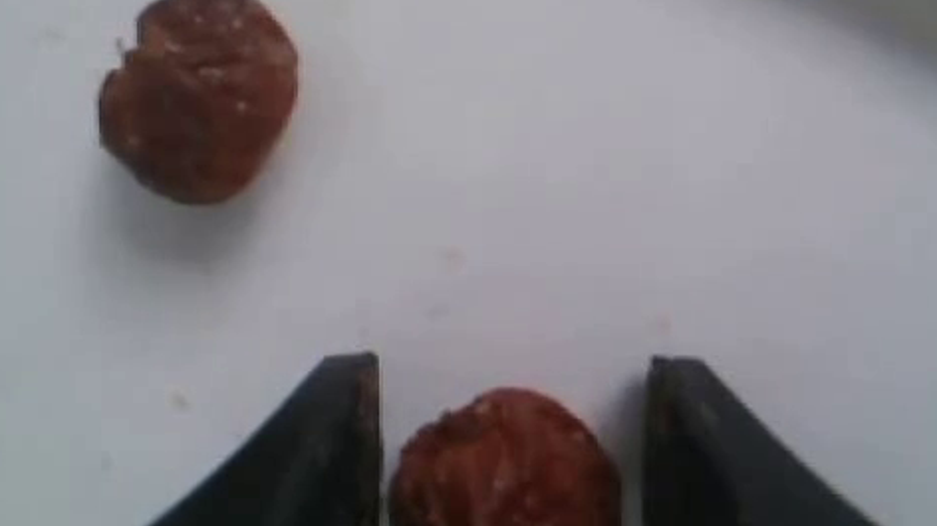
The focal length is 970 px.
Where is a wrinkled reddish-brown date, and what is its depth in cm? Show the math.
Pixel: (199, 102)
Edge pixels: (128, 52), (280, 134)
Size in the image = √((280 - 128)² + (134 - 52)²) = 173 px
Real size ≈ 1.7 cm
Depth = focal length × real size / size in the image = 970 × 1.7 / 173 = 9.5 cm
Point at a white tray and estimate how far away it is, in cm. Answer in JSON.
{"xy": [693, 68], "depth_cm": 11.5}
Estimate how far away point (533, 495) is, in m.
0.104
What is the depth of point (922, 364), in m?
0.119
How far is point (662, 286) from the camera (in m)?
0.120
